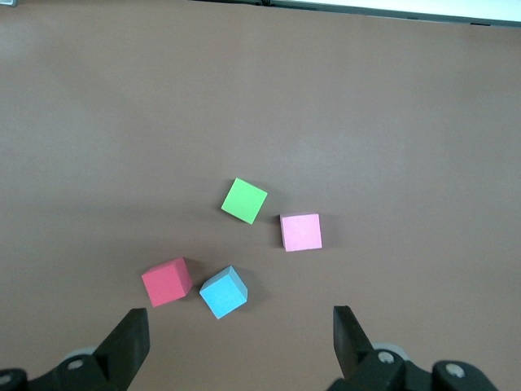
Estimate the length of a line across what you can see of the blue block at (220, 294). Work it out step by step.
True span ~ 7.2 cm
Opposite edges: (207, 304), (241, 281)
Apparent span = sqrt((241 - 207)**2 + (304 - 281)**2) = 41 px
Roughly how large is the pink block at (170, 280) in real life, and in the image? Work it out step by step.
True span ~ 7.4 cm
Opposite edges: (147, 289), (188, 274)
Apparent span = sqrt((188 - 147)**2 + (289 - 274)**2) = 44 px
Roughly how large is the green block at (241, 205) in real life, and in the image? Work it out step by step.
True span ~ 6.1 cm
Opposite edges: (236, 217), (252, 185)
Apparent span = sqrt((252 - 236)**2 + (217 - 185)**2) = 36 px
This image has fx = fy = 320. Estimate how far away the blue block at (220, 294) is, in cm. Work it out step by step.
Distance = focal length * true span / apparent span = 320 * 7.2 / 41 = 56.2 cm
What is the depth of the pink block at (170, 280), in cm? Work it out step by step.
Distance = focal length * true span / apparent span = 320 * 7.4 / 44 = 53.8 cm
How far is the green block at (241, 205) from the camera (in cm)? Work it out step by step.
Distance = focal length * true span / apparent span = 320 * 6.1 / 36 = 54.2 cm
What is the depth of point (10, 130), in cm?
59.1
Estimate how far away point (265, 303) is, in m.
0.602
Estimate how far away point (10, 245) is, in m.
0.599
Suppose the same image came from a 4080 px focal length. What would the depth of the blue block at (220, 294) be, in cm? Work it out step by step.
Distance = focal length * true span / apparent span = 4080 * 7.2 / 41 = 716.5 cm
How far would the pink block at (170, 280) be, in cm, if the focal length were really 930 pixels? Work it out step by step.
Distance = focal length * true span / apparent span = 930 * 7.4 / 44 = 156.4 cm
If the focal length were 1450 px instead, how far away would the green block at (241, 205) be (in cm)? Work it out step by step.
Distance = focal length * true span / apparent span = 1450 * 6.1 / 36 = 245.7 cm
